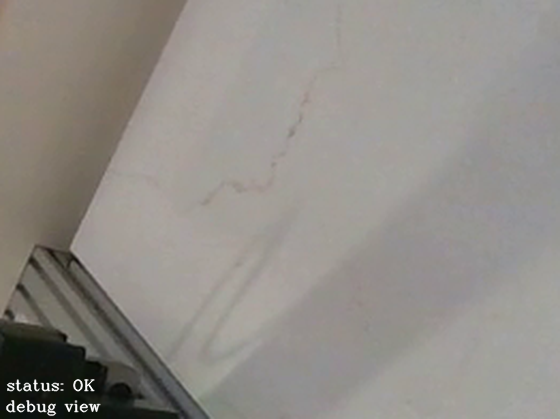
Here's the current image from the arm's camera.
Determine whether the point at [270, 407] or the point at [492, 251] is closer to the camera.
The point at [492, 251]

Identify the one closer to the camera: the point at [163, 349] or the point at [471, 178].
The point at [471, 178]

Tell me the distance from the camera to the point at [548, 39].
0.469 m

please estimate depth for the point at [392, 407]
0.467 m

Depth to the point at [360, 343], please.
0.497 m

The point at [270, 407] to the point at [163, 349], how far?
0.127 m

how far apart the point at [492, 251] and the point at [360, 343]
0.096 m

